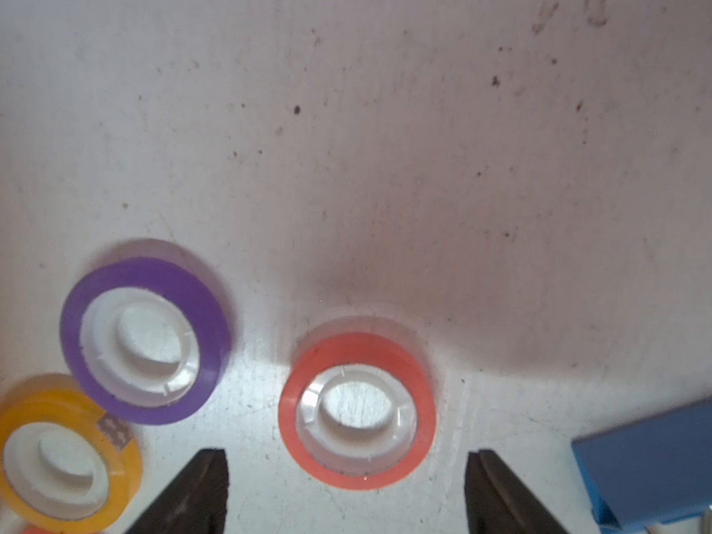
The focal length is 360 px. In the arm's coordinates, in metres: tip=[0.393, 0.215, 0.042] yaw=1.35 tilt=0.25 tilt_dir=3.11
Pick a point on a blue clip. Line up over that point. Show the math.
Blue clip: pixel (688, 457)
Going straight down, the gripper lands at: (364, 402)
Gap right in the image ≈ 0.100 m
Gap up in the image ≈ -0.005 m
Image right, in the arm's axes = (cos(yaw), sin(yaw)) = (cos(1.35), sin(1.35)) = (0.219, 0.976)
Image up, in the arm's axes = (-sin(yaw), cos(yaw)) = (-0.976, 0.219)
Move = gap right × image right + gap up × image up = 0.100 × (0.219, 0.976) + (-0.005) × (-0.976, 0.219) = (0.027, 0.097) m
Target = tip + move = (0.393, 0.215) + (0.027, 0.097) = (0.420, 0.312) m
Length of the move = √(0.027² + 0.097²) = 0.101 m
Already lined up (within 0.02 m)? 0.101 ≥ 0.02, so no
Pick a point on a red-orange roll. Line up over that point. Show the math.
Red-orange roll: pixel (356, 348)
Going straight down, the gripper lands at: (364, 402)
Gap right in the image ≈ -0.002 m
Gap up in the image ≈ 0.022 m
Image right, in the arm's axes = (cos(yaw), sin(yaw)) = (cos(1.35), sin(1.35)) = (0.219, 0.976)
Image up, in the arm's axes = (-sin(yaw), cos(yaw)) = (-0.976, 0.219)
Move = gap right × image right + gap up × image up = -0.002 × (0.219, 0.976) + 0.022 × (-0.976, 0.219) = (-0.022, 0.003) m
Target = tip + move = (0.393, 0.215) + (-0.022, 0.003) = (0.371, 0.218) m
Length of the move = √((-0.022)² + 0.003²) = 0.022 m
Already lined up (within 0.02 m)? 0.022 ≥ 0.02, so no
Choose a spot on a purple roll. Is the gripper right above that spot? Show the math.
Purple roll: pixel (145, 275)
Going straight down, the gripper lands at: (364, 402)
Gap right in the image ≈ -0.068 m
Gap up in the image ≈ 0.044 m
Image right, in the arm's axes = (cos(yaw), sin(yaw)) = (cos(1.35), sin(1.35)) = (0.219, 0.976)
Image up, in the arm's axes = (-sin(yaw), cos(yaw)) = (-0.976, 0.219)
Move = gap right × image right + gap up × image up = -0.068 × (0.219, 0.976) + 0.044 × (-0.976, 0.219) = (-0.058, -0.057) m
Target = tip + move = (0.393, 0.215) + (-0.058, -0.057) = (0.335, 0.158) m
Length of the move = √((-0.058)² + (-0.057)²) = 0.081 m
Lined up (within 0.02 m)? 0.081 ≥ 0.02, so no
